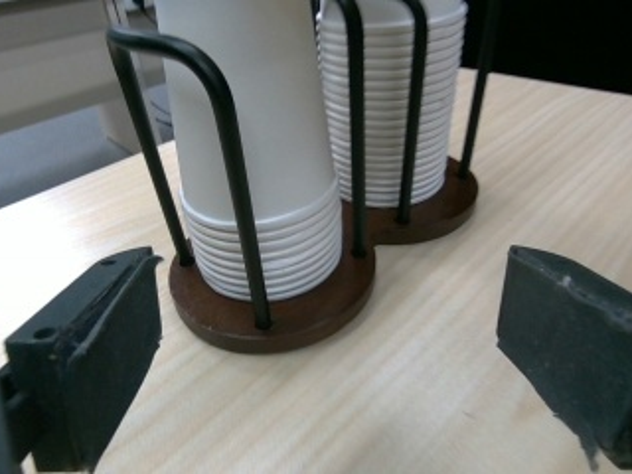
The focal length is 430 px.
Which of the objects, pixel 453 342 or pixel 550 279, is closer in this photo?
pixel 550 279

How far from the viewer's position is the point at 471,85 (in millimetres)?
441

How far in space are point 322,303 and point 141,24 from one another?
1549mm

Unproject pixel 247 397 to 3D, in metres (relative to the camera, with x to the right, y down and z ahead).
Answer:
(-0.028, 0.065, 0.172)

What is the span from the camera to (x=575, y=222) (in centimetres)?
25.3

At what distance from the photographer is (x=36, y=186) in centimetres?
163.9

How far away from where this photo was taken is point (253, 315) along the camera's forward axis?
0.629 feet

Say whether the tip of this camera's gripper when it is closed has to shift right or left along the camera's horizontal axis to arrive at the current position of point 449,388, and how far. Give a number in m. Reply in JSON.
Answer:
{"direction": "right", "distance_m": 0.048}

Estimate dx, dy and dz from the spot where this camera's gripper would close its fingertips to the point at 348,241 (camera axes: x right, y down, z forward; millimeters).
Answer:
(13, -5, 115)

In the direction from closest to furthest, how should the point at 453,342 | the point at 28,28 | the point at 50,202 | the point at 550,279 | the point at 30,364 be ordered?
the point at 30,364 < the point at 550,279 < the point at 453,342 < the point at 50,202 < the point at 28,28

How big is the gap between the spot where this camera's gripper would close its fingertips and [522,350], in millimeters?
48

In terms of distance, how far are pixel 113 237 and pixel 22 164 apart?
1.951 metres

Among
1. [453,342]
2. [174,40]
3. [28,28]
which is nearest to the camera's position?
[174,40]

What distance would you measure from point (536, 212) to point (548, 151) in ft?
0.287

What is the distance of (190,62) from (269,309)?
4.38 inches

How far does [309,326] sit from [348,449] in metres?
0.051

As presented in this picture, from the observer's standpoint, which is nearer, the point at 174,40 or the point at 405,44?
the point at 174,40

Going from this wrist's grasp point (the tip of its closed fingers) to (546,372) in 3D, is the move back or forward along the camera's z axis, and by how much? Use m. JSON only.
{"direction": "back", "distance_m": 0.030}

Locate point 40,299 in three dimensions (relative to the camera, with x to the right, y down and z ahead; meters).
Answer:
(-0.150, 0.034, 0.224)

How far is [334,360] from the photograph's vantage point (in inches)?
7.25

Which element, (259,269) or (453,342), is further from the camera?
(453,342)

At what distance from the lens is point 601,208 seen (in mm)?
264

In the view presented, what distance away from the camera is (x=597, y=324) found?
71 mm

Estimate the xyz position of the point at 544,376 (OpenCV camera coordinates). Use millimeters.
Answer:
(44, 27, 84)

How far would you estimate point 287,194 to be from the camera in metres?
0.170

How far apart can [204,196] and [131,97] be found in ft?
0.155

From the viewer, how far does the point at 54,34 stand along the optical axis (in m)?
1.261
